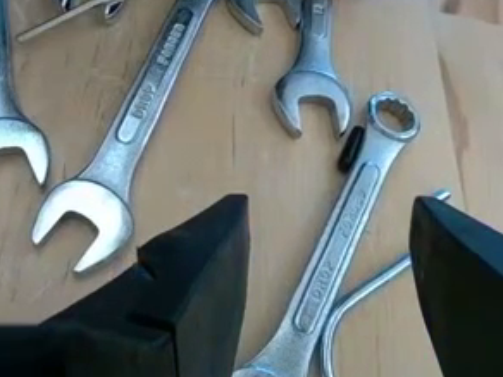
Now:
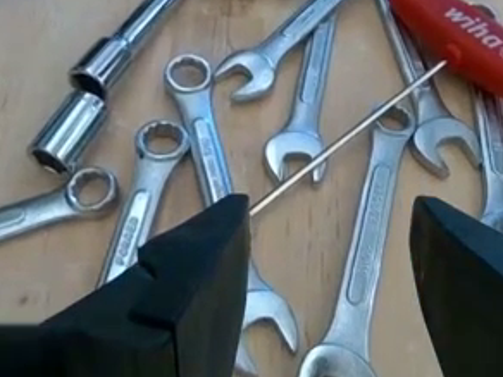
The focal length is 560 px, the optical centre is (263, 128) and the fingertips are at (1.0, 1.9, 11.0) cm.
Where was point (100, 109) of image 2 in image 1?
out of view
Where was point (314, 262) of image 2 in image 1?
[90, 99]
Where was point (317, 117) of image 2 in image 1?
out of view
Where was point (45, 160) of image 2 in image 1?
out of view
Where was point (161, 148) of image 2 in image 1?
out of view
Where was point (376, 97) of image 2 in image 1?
out of view
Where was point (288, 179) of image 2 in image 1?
[75, 8]
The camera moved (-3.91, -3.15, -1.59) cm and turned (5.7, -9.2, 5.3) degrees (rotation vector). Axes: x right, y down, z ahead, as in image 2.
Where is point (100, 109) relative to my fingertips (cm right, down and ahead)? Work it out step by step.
In image 1: out of view, so can't triangulate
Estimated depth ~ 18.8 cm
Right of the camera = (x - centre x) * depth / focal length = (100 - 263) * 18.8 / 560 = -5.5 cm
Down from the camera = (y - centre y) * depth / focal length = (109 - 128) * 18.8 / 560 = -0.6 cm
From the fingertips = (right, down, depth) - fingertips = (-5.5, -0.6, 18.8) - (1.0, 1.9, 11.0) = (-6.5, -2.5, 7.8) cm
Between the fingers? no
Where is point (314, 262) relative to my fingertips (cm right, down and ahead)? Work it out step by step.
In image 1: (90, 99)
Lens distortion: small
With the camera's turn undone = (90, 99) rotated by (-5.7, 9.2, -5.3) degrees = (185, 166)
Disparity in x = 185 - 314 = -129 px
Pixels from centre = 185 - 263 = -78 px
Depth = (focal length * move right - pixels from centre * move ahead) / disparity = (560 * (-3.91) - (-78) * (-1.59)) / (-129) = (-2189.6 - 124.02) / (-129) = -2313.62 / (-129) = 17.9 cm
Right of the camera = (x - centre x) * depth / focal length = (314 - 263) * 17.9 / 560 = 1.6 cm
Down from the camera = (y - centre y) * depth / focal length = (262 - 128) * 17.9 / 560 = 4.3 cm
From the fingertips = (right, down, depth) - fingertips = (1.6, 4.3, 17.9) - (1.0, 1.9, 11.0) = (0.6, 2.4, 6.9) cm
Between the fingers? no
